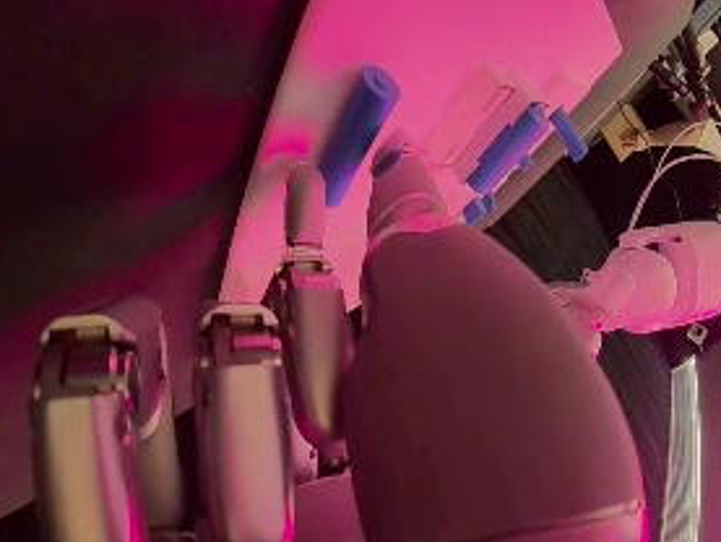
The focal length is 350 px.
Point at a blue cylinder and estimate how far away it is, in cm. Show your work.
Location: (514, 139)
Opposite edges: (475, 186), (542, 110)
Size in pixels = √((542 − 475)² + (186 − 110)²) = 101 px
Real size ≈ 5.7 cm
Depth = focal length × real size / size in pixels = 350 × 5.7 / 101 = 19.8 cm
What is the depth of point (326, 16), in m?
0.085
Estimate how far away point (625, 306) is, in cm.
37.3
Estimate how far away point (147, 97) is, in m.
0.073
